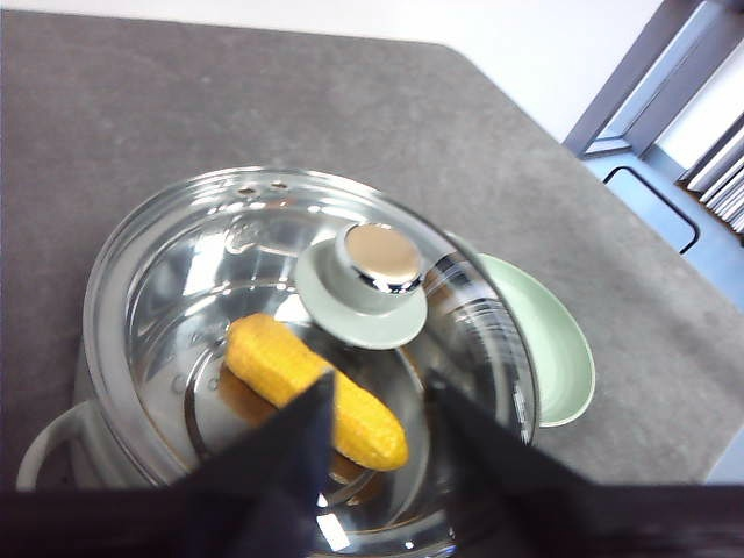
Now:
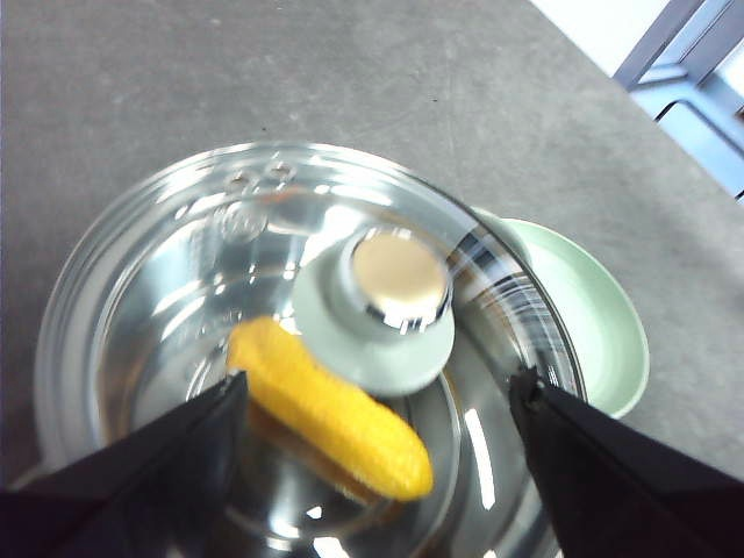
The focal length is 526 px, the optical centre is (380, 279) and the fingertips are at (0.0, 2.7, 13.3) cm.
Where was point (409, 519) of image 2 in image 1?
[388, 490]
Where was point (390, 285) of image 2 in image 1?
[376, 261]
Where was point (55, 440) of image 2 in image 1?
[97, 382]
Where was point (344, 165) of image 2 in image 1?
[333, 190]
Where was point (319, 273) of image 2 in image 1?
[317, 257]
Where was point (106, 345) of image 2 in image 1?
[134, 317]
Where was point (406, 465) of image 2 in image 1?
[385, 438]
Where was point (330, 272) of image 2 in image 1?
[326, 255]
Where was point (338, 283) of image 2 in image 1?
[335, 258]
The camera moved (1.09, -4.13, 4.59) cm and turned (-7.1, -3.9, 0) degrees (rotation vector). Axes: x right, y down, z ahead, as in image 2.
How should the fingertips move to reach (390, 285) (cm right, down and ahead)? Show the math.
In image 1: (376, 261)
Lens distortion: small
Without the rotation = (376, 261) rotated by (7.1, 3.9, 0) degrees = (412, 195)
Parallax in y = 195 - 285 = -90 px
Pixels from centre = 195 - 279 = -84 px
Depth = (focal length · move down - pixels from centre · move ahead) / parallax = (526 · (-4.13) - (-84) · 4.59) / (-90) = (-2172.38 - (-385.56)) / (-90) = -1786.82 / (-90) = 19.9 cm
Right of the camera = (x - centre x) · depth / focal length = (390 - 380) · 19.9 / 526 = 0.4 cm
Down from the camera = (y - centre y) · depth / focal length = (285 - 279) · 19.9 / 526 = 0.2 cm
Offset = (right, down, depth) - fingertips = (0.4, 0.2, 19.9) - (0.0, 2.7, 13.3) = (0.4, -2.5, 6.6) cm
Would closing now pinch that exact spot? no
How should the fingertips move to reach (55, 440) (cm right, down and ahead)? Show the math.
In image 1: (97, 382)
Lens distortion: small
Without the rotation = (97, 382) rotated by (7.1, 3.9, 0) degrees = (146, 313)
Parallax in y = 313 - 440 = -127 px
Pixels from centre = 313 - 279 = 34 px
Depth = (focal length · move down - pixels from centre · move ahead) / parallax = (526 · (-4.13) - 34 · 4.59) / (-127) = (-2172.38 - 156.06) / (-127) = -2328.44 / (-127) = 18.3 cm
Right of the camera = (x - centre x) · depth / focal length = (55 - 380) · 18.3 / 526 = -11.3 cm
Down from the camera = (y - centre y) · depth / focal length = (440 - 279) · 18.3 / 526 = 5.6 cm
Offset = (right, down, depth) - fingertips = (-11.3, 5.6, 18.3) - (0.0, 2.7, 13.3) = (-11.3, 2.9, 5.0) cm
Would closing now pinch that exact spot? no
